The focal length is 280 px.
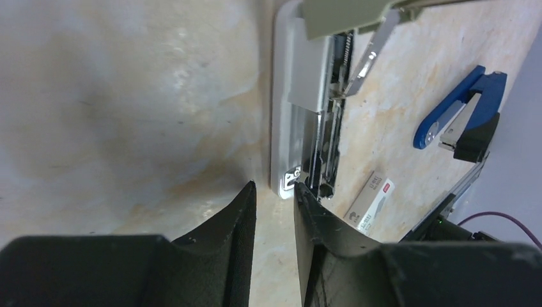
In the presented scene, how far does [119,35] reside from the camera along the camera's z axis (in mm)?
86

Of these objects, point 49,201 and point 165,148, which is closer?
point 49,201

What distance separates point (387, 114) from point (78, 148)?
214mm

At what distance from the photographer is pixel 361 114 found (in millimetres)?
203

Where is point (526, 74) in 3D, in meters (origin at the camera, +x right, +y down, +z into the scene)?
(0.525, -0.165, 0.571)

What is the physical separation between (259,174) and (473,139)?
0.760 ft

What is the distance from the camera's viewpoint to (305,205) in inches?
4.24

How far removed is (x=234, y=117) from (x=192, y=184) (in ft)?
0.120

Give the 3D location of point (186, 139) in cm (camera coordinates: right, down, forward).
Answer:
(-3.7, -0.6, 11.6)

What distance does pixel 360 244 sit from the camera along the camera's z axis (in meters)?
0.072

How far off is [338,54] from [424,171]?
0.318 metres

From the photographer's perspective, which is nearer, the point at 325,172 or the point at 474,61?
the point at 325,172

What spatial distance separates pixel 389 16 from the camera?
9.3cm

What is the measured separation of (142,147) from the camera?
10.5cm

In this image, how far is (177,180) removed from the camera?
0.121m

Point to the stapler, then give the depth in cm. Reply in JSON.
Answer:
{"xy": [300, 115], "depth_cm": 14.3}

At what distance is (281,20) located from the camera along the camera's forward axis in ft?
0.384

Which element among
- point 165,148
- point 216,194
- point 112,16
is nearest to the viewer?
point 112,16
